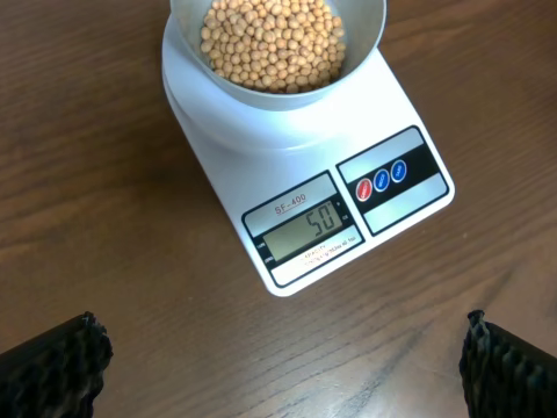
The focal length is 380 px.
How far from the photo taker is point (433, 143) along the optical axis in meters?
0.29

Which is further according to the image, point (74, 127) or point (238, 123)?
point (74, 127)

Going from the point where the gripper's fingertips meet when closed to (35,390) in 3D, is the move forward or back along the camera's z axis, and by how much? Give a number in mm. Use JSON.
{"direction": "back", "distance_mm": 22}

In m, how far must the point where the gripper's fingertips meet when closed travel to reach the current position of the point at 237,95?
0.17

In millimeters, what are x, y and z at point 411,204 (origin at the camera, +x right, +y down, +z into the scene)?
(93, -3, 262)

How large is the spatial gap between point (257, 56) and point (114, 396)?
234 mm

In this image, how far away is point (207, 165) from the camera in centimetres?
25.0

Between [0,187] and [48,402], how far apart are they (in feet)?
0.78

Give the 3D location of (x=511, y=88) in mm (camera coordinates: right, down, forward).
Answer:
(190, -98, 300)

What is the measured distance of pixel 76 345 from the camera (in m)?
0.09

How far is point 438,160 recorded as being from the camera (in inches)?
10.48

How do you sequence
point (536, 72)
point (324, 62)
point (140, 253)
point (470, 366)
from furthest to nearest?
point (536, 72) → point (140, 253) → point (324, 62) → point (470, 366)

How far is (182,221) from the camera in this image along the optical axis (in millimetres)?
266

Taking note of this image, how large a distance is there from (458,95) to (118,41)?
0.27 metres

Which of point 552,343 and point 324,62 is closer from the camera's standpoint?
point 324,62

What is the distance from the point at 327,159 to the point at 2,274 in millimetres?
230

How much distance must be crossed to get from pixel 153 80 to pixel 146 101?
17 millimetres

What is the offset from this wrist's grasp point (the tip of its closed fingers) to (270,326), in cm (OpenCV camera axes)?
(-0.7, 4.6, 16.2)

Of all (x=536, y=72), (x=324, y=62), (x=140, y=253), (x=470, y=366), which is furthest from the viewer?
(x=536, y=72)

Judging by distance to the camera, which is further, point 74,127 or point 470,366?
point 74,127

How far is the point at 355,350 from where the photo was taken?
0.844 feet

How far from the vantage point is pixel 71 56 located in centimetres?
28.3

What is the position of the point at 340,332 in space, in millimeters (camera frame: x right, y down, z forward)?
(43, 85, 259)

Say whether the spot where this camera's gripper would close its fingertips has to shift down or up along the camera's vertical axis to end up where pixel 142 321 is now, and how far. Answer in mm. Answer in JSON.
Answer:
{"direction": "down", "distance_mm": 41}

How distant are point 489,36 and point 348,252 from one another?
0.730 ft

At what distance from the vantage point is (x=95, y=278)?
0.26 meters

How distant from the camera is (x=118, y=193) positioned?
0.27 metres
